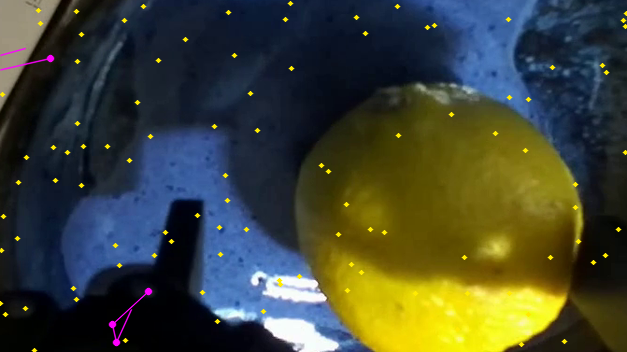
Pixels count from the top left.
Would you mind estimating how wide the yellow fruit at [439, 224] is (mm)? 63 millimeters.
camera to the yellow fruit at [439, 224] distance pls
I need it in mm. 148 millimeters.
